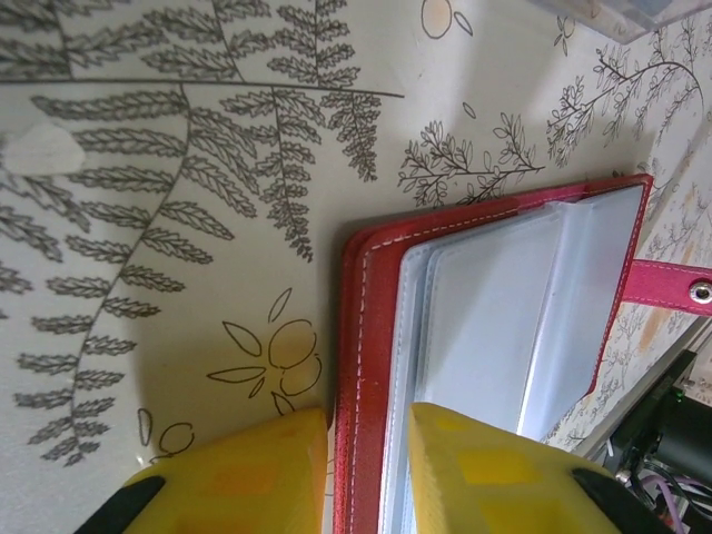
Query: Out of the wallet at (367, 335) and pixel (581, 161), which one is the farther away?
Result: pixel (581, 161)
Query: Between pixel (461, 458) and pixel (503, 127), which is nearer the lens?
Result: pixel (461, 458)
Query: What's the z-distance of pixel (368, 391) from the camera? No need to be exact.
Result: approx. 3 in
